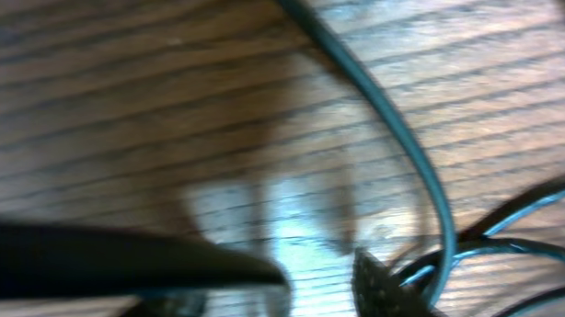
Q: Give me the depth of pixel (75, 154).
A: About 2.9 inches
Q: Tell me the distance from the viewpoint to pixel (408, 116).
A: About 3.1 inches
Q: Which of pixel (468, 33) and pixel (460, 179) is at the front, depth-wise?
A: Pixel (468, 33)
